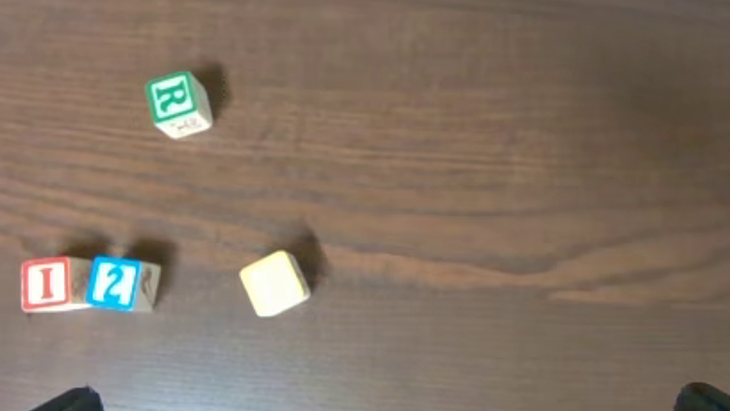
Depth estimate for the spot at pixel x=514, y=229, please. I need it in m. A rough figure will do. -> 0.37 metres
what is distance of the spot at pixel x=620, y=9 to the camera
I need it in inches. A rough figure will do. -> 15 inches
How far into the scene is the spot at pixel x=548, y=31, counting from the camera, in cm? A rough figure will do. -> 39 centimetres
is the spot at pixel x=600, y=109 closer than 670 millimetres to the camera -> yes
